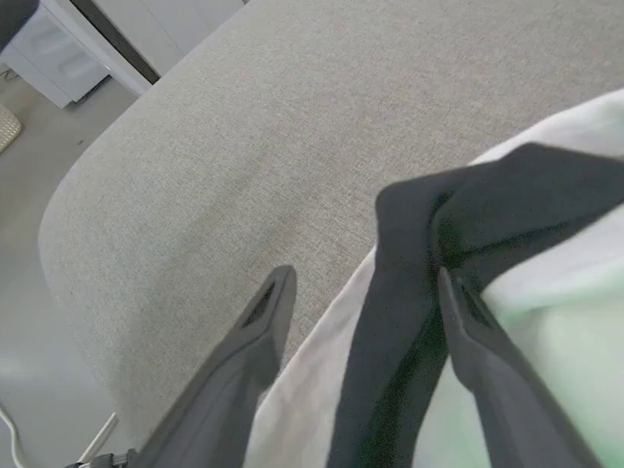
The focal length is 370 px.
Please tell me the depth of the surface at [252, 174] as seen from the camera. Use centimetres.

25 centimetres.

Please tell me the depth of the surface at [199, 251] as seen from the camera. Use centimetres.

24 centimetres.

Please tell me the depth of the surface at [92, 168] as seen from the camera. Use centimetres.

35 centimetres.

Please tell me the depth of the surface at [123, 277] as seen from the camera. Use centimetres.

27 centimetres.

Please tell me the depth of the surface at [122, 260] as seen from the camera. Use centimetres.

27 centimetres.

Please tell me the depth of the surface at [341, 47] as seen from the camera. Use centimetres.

27 centimetres.

